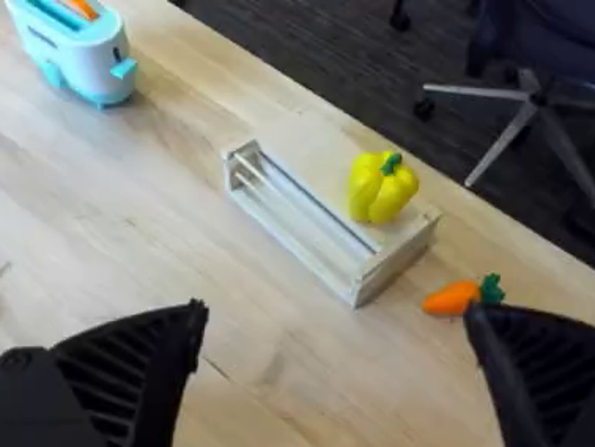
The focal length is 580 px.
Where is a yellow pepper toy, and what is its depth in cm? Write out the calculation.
Pixel: (381, 180)
Edge pixels: (384, 151), (384, 221)
Size in the image = 221 - 151 = 70 px
Actual size ~ 5.9 cm
Distance from the camera = focal length * actual size / size in the image = 580 * 5.9 / 70 = 48.9 cm
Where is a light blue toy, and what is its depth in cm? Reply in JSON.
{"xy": [70, 32], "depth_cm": 56.4}
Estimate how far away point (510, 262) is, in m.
0.58
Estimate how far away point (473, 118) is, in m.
1.88
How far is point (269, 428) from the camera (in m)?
0.48
